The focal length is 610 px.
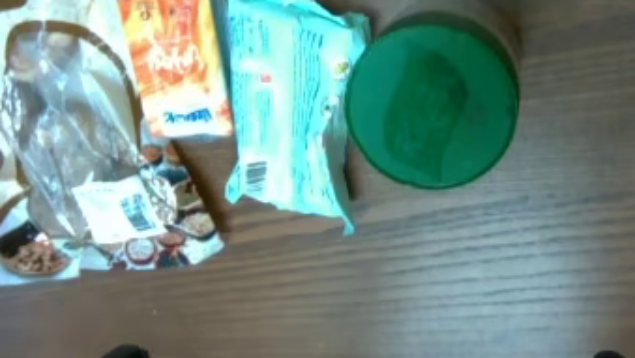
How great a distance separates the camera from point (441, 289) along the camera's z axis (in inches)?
14.03

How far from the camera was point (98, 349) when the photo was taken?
470mm

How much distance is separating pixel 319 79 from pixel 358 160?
6.5cm

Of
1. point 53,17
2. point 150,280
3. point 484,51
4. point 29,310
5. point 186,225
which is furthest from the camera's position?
point 29,310

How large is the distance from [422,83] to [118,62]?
7.59 inches

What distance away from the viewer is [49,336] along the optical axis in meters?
0.479

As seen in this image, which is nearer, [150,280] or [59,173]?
[59,173]

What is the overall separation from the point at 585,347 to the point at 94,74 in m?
0.319

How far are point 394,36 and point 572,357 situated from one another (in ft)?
0.777

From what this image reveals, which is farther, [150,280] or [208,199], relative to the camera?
[150,280]

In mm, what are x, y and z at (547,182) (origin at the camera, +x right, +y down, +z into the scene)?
(121, 2, 309)

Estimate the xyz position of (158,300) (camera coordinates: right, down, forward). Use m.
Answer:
(-0.107, 0.083, 0.430)

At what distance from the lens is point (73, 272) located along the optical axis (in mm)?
404

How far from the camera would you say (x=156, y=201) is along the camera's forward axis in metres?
0.359

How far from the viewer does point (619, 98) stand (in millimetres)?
280

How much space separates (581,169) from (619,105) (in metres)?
0.038

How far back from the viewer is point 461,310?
0.358m

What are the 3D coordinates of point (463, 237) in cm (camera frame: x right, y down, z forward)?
(8.3, 3.3, 33.7)

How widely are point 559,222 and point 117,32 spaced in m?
0.259

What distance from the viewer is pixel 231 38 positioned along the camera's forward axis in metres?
0.309

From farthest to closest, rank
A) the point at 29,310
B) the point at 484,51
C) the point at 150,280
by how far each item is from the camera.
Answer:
the point at 29,310, the point at 150,280, the point at 484,51

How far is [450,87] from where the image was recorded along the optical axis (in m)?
0.220

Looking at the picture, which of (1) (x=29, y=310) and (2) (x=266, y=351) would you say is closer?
(2) (x=266, y=351)
